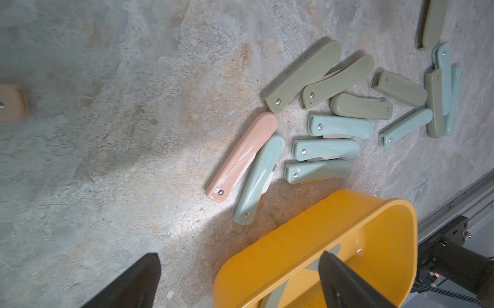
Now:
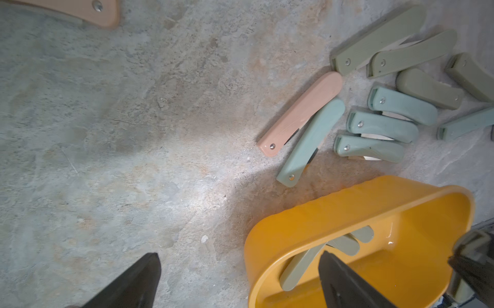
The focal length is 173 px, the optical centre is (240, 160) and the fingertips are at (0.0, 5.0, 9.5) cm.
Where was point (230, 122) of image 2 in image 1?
[173, 178]
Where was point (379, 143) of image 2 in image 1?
[326, 164]
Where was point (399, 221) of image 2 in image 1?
[363, 230]
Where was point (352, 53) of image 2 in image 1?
[280, 92]
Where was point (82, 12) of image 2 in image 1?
out of view
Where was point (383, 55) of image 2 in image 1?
[311, 88]
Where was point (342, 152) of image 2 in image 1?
[292, 180]
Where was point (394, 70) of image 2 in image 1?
[324, 98]
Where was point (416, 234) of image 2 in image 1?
[378, 239]
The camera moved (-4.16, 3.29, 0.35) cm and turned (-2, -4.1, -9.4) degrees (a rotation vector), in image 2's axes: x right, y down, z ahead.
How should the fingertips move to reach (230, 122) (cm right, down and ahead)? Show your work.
Same point in image 1: (173, 178)
Lens distortion: small
Without the rotation = (173, 178) rotated by (2, 4.1, 9.4) degrees = (185, 162)
Shift in x = 185 - 230 = -45 px
Pixels from centre = 185 - 240 = -55 px
Depth = (focal length * move right - pixels from centre * move ahead) / shift = (173 * (-4.16) - (-55) * 0.35) / (-45) = (-719.68 - (-19.25)) / (-45) = -700.43 / (-45) = 15.6 cm
Right of the camera: about -0.9 cm
Down from the camera: about -3.2 cm
From the fingertips = (right, down, depth) - fingertips = (-0.9, -3.2, 15.6) - (0.0, 5.0, 9.5) = (-0.9, -8.2, 6.1) cm
Would closing now pinch that exact spot? no
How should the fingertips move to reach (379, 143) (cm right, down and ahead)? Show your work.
Same point in image 1: (326, 164)
Lens distortion: small
Without the rotation = (326, 164) rotated by (2, 4.1, 9.4) degrees = (340, 174)
Shift in x = 340 - 379 = -39 px
Pixels from centre = 340 - 240 = 100 px
Depth = (focal length * move right - pixels from centre * move ahead) / shift = (173 * (-4.16) - 100 * 0.35) / (-39) = (-719.68 - 35) / (-39) = -754.68 / (-39) = 19.4 cm
Right of the camera = (x - centre x) * depth / focal length = (379 - 240) * 19.4 / 173 = 15.6 cm
Down from the camera = (y - centre y) * depth / focal length = (143 - 160) * 19.4 / 173 = -1.9 cm
From the fingertips = (right, down, depth) - fingertips = (15.6, -1.9, 19.4) - (0.0, 5.0, 9.5) = (15.6, -6.9, 9.9) cm
Would closing now pinch that exact spot? no
